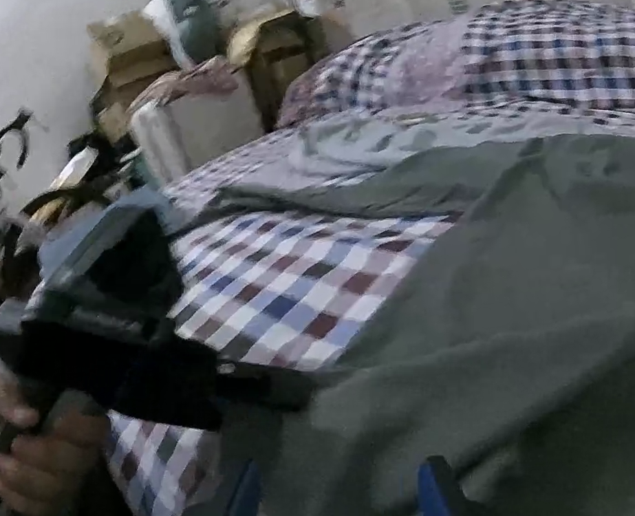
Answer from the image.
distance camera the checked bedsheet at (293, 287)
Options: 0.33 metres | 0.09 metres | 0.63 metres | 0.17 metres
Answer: 0.33 metres
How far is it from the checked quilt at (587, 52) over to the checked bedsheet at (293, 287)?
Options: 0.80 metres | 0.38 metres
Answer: 0.80 metres
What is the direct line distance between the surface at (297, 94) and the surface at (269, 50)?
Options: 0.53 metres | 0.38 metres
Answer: 0.53 metres
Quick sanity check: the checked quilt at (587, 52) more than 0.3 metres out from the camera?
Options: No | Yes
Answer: Yes
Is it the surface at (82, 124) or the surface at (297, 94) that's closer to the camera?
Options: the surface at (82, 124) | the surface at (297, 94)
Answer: the surface at (297, 94)
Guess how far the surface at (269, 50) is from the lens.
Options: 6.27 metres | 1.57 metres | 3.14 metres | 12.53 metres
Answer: 1.57 metres
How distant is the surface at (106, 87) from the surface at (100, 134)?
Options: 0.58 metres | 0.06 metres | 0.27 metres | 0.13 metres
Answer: 0.27 metres
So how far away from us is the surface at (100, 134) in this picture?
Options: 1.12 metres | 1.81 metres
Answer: 1.81 metres
